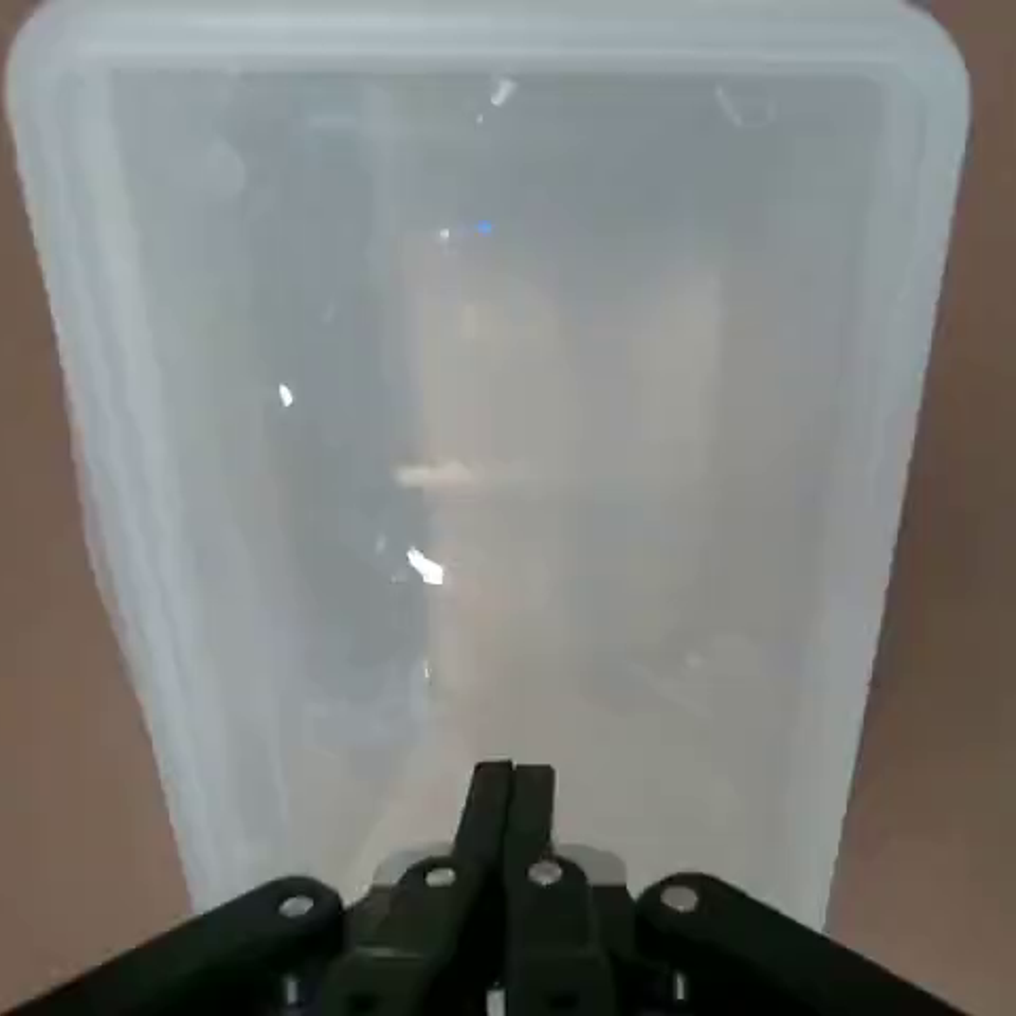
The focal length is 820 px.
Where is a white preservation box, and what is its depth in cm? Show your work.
Location: (496, 333)
Edges: (81, 462), (906, 462)
Span in the image = 906 − 81 = 825 px
Physical span ≈ 26.4 cm
Depth = focal length × physical span / span in the image = 820 × 26.4 / 825 = 26.2 cm
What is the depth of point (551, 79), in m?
0.216
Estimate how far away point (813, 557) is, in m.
0.275
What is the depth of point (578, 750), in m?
0.290
